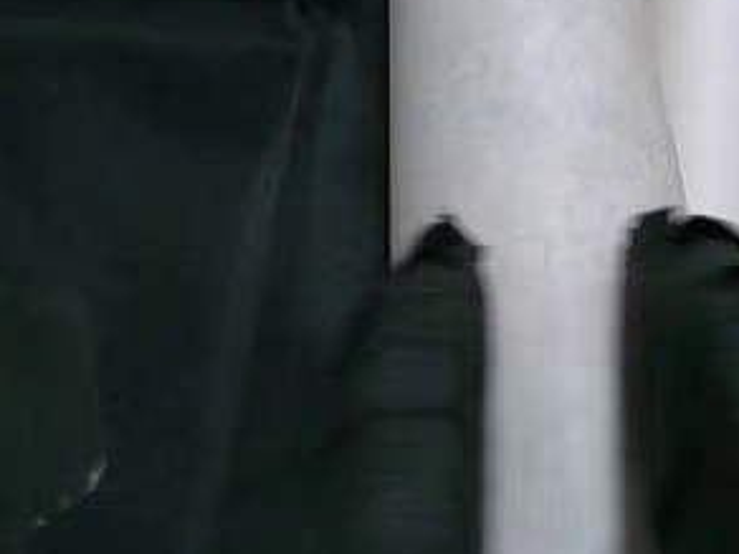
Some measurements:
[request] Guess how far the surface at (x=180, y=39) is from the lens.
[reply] 18.5 centimetres
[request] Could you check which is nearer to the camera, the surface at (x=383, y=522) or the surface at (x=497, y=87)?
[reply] The surface at (x=383, y=522)
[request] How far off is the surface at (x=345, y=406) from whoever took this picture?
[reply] 7.5 centimetres
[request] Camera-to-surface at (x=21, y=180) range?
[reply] 18.1 centimetres
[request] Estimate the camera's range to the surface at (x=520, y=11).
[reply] 12.0 centimetres
